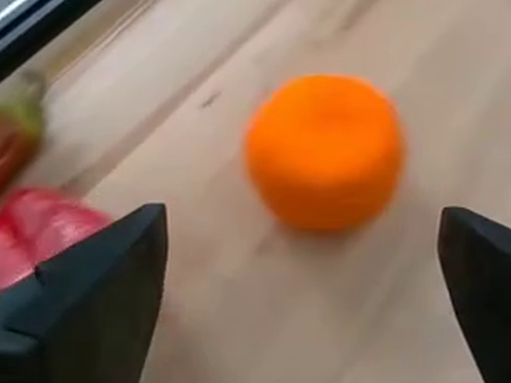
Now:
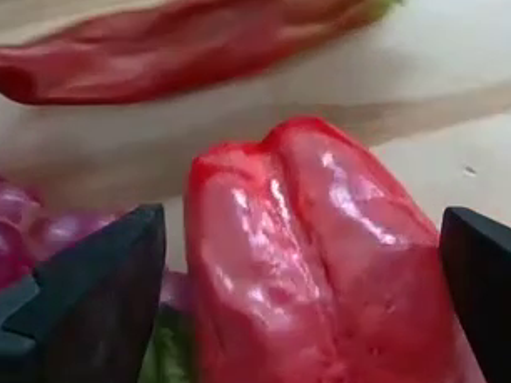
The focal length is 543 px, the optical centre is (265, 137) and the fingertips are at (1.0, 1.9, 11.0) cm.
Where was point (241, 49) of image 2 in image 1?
out of view
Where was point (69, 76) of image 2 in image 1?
out of view
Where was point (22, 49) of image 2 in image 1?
out of view
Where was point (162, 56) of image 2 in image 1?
out of view
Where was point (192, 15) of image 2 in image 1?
out of view
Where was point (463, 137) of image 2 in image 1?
[131, 164]
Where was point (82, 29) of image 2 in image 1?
out of view
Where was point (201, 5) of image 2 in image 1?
out of view
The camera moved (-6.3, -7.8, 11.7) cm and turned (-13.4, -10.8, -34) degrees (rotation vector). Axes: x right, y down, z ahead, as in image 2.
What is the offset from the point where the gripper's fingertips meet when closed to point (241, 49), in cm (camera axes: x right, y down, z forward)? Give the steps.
In image 1: out of view, so can't triangulate
Estimated depth ≈ 16.0 cm
Right of the camera = (x - centre x) × depth / focal length = (241 - 265) × 16.0 / 543 = -0.7 cm
Down from the camera = (y - centre y) × depth / focal length = (49 - 137) × 16.0 / 543 = -2.6 cm
Offset = (right, down, depth) - fingertips = (-0.7, -2.6, 16.0) - (1.0, 1.9, 11.0) = (-1.7, -4.5, 5.0) cm
If I closed now, would that point be between the fingertips? no
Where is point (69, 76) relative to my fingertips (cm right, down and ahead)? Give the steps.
In image 1: out of view, so can't triangulate
Estimated depth ≈ 15.7 cm
Right of the camera = (x - centre x) × depth / focal length = (69 - 265) × 15.7 / 543 = -5.7 cm
Down from the camera = (y - centre y) × depth / focal length = (76 - 137) × 15.7 / 543 = -1.8 cm
Offset = (right, down, depth) - fingertips = (-5.7, -1.8, 15.7) - (1.0, 1.9, 11.0) = (-6.7, -3.7, 4.7) cm
If I closed now, would that point be between the fingertips? no
